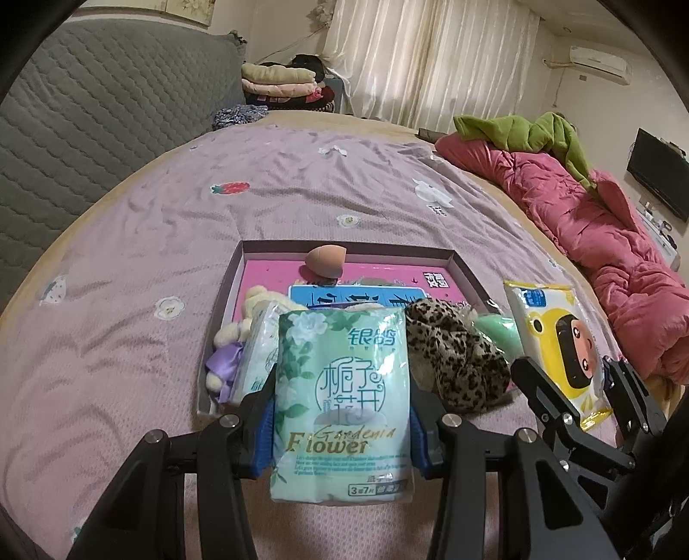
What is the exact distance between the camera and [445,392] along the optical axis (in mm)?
181

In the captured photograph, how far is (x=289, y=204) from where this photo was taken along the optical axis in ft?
1.390

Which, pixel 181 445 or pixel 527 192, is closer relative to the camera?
pixel 181 445

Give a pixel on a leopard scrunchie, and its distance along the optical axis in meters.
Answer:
(456, 357), 0.178 meters

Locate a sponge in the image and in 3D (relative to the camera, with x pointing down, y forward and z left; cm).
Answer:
(325, 260), at (-4.6, 30.0, 1.8)

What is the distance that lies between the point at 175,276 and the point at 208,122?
1.057m

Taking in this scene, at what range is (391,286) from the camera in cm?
32.6

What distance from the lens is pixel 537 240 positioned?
557 millimetres

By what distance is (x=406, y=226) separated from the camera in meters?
0.419

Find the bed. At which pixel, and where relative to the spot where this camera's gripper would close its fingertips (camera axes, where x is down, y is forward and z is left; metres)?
[128,267], offset (-0.080, 0.137, 0.285)

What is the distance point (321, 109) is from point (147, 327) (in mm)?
1849

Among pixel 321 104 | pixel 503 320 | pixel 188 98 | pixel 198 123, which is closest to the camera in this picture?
pixel 503 320

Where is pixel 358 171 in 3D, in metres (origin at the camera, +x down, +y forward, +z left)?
(-0.305, 0.569, -0.038)

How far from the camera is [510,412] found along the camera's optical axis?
0.212 m

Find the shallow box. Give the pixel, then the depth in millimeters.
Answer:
[232, 275], 275 millimeters

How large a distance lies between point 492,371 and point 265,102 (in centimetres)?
187.4

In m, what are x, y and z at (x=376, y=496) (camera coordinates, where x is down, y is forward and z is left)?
(0.065, 0.071, -0.012)

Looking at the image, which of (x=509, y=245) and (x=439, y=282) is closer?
(x=439, y=282)

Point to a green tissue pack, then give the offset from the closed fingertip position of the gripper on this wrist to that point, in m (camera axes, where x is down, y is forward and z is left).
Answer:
[342,400], offset (-0.001, -0.045, 0.000)

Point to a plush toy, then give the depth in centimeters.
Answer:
(234, 349), 19.1 centimeters

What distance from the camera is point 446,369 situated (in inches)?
7.06

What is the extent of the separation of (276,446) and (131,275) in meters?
0.318

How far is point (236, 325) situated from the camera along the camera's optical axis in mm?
207
